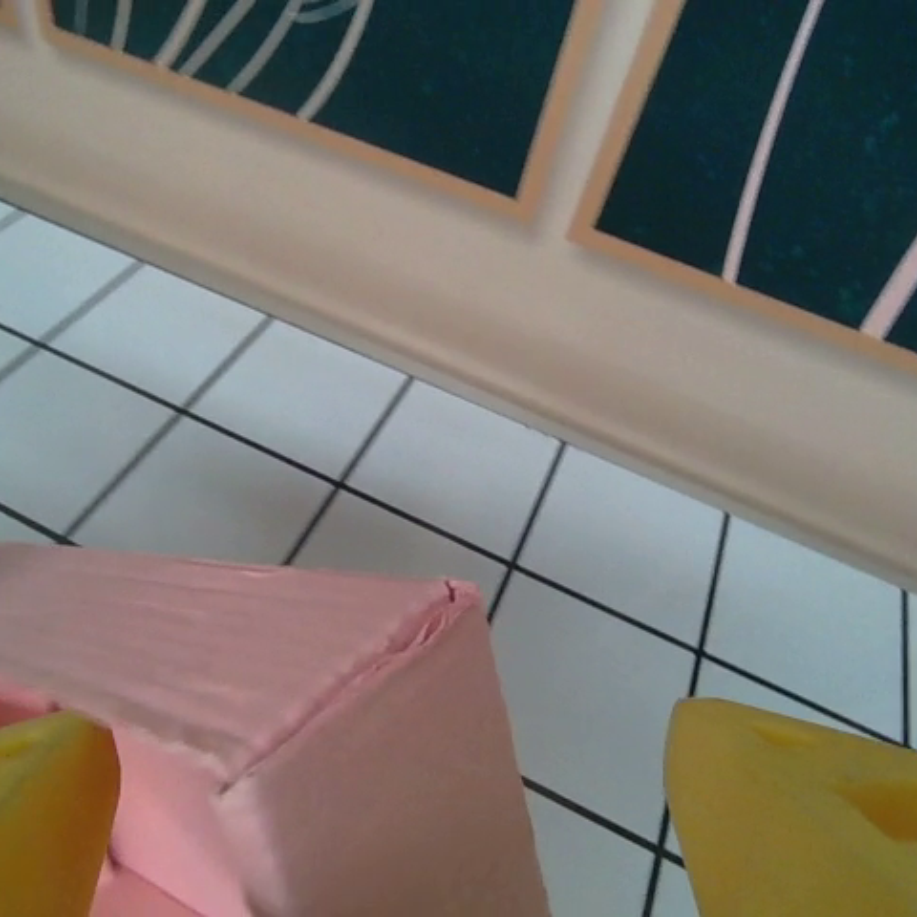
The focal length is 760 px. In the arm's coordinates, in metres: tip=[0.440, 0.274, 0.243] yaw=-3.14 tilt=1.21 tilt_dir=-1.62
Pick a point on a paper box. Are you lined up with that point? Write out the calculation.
Paper box: at (306, 721)
Spot straight below the gripper: (388, 745)
Error right in the image ~ -0.011 m
Error up in the image ~ -0.005 m (measured parallel to the ground, though from here the point appears above the landing spot)
Image right, in the arm's axes = (cos(yaw), sin(yaw)) = (cos(-3.14), sin(-3.14)) = (-1.000, -0.002)
Image up, in the arm's axes = (-sin(yaw), cos(yaw)) = (0.002, -1.000)
Move = error right * image right + error up * image up = -0.011 * (-1.000, -0.002) + (-0.005) * (0.002, -1.000) = (0.011, 0.005) m
New position = tip + move = (0.440, 0.274) + (0.011, 0.005) = (0.451, 0.279) m
Length of the move = sqrt(0.011**2 + 0.005**2) = 0.012 m
Lined up (within 0.02 m)? 0.012 < 0.02, so yes
